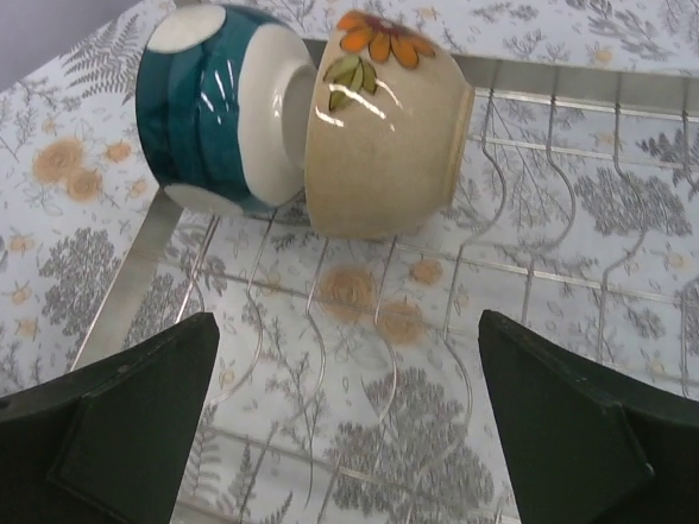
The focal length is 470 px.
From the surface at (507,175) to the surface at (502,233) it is 5 centimeters.
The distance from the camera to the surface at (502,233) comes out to 31 centimeters.
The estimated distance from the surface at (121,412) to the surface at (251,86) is 17 centimeters.
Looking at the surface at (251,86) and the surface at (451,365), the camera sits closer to the surface at (251,86).
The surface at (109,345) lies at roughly 32 centimeters from the camera.
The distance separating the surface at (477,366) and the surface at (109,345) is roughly 25 centimeters.
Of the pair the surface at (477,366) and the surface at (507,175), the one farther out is the surface at (507,175).
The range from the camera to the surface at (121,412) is 9 centimeters.
